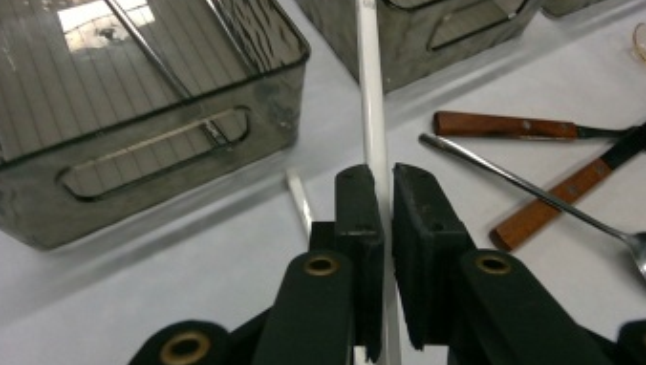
camera to the point at column 624, row 29 distance pls
[inches] Number only.

12.9

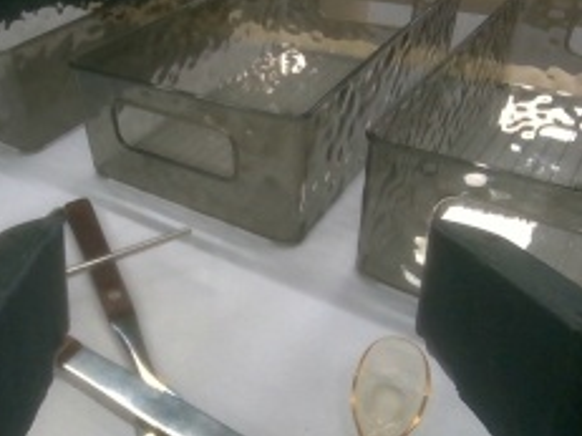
camera to the point at column 18, row 255 distance pls
[inches] Number only.

2.9

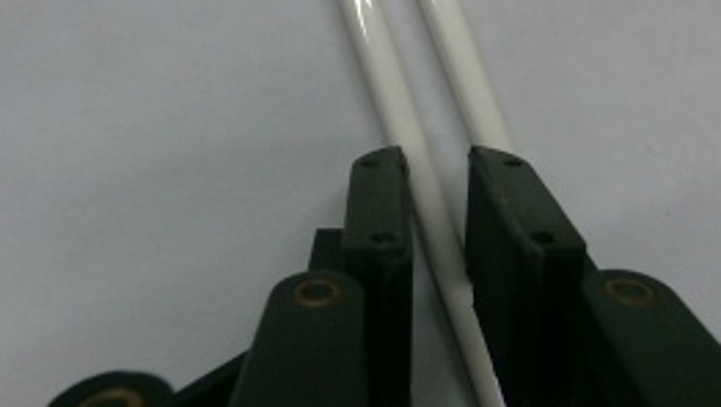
camera to the point at column 648, row 336 distance pls
[inches] Number only.

2.4

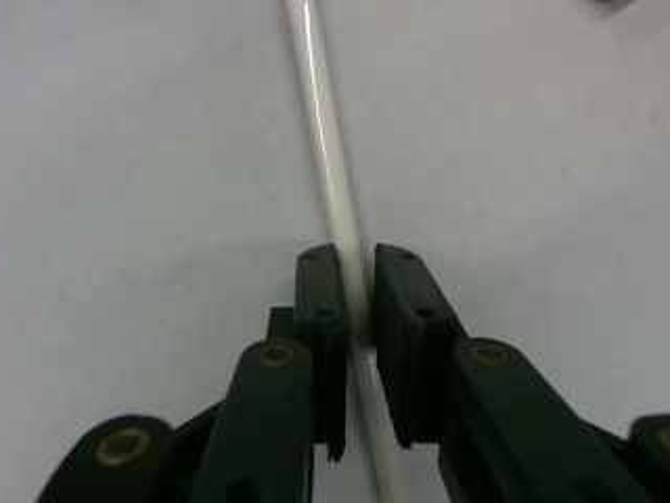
camera to the point at column 91, row 351 distance pls
[inches] Number only.

4.2

